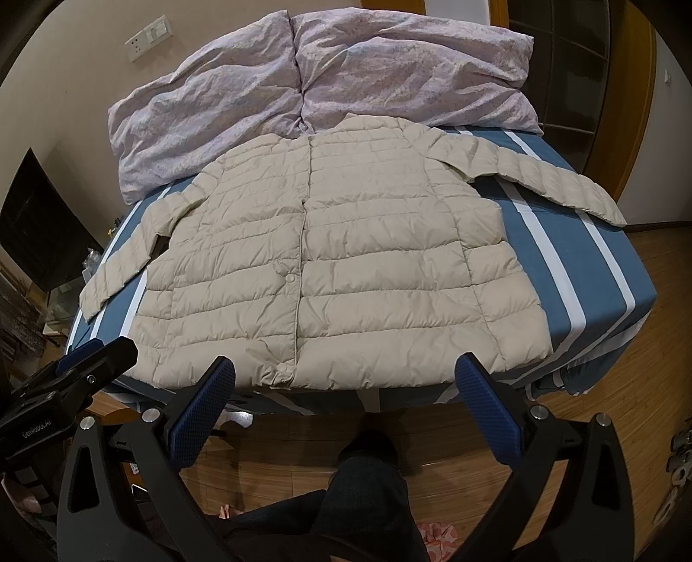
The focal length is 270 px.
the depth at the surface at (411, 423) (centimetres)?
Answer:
83 cm
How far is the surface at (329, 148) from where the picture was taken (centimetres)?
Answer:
46 cm
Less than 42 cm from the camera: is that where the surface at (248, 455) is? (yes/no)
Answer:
No
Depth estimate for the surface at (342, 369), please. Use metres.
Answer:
0.21 m
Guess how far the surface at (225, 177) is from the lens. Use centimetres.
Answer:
48 cm
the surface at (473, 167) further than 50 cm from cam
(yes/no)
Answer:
No
